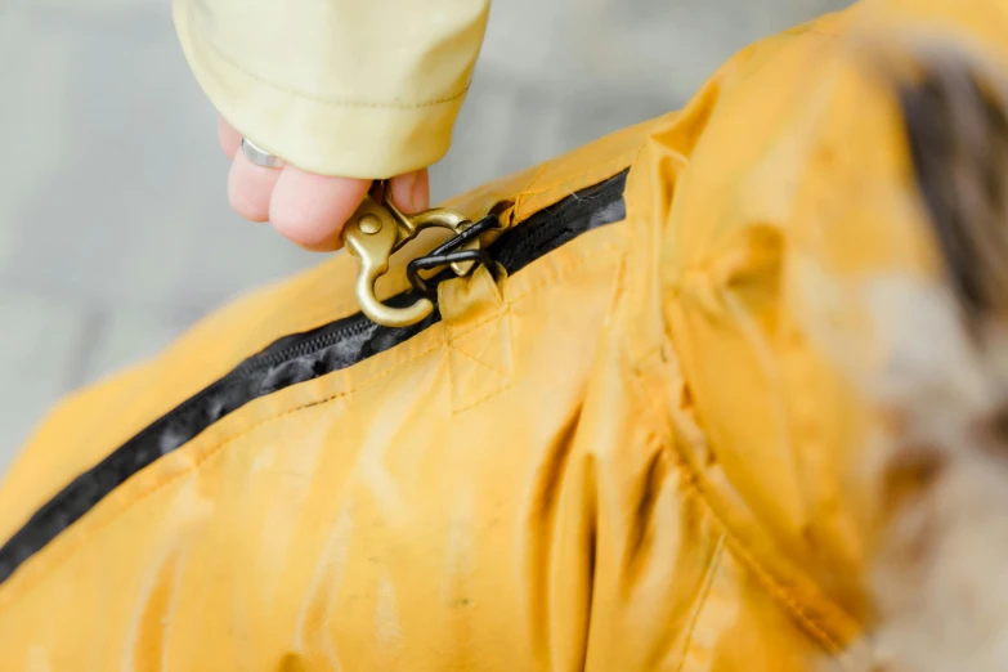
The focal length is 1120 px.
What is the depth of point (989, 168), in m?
0.258
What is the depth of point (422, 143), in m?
0.392
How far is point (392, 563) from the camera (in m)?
0.373
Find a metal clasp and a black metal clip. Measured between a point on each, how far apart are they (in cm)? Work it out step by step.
Metal clasp: pixel (384, 242), depth: about 40.2 cm
Black metal clip: pixel (453, 258), depth: about 38.0 cm
Offset in the image plane: about 2.7 cm
Depth offset = 40.2 - 38.0 = 2.2 cm
Straight-line distance = sqrt(offset in the image plane^2 + depth offset^2) = sqrt(2.7^2 + 2.2^2) = 3.5 cm
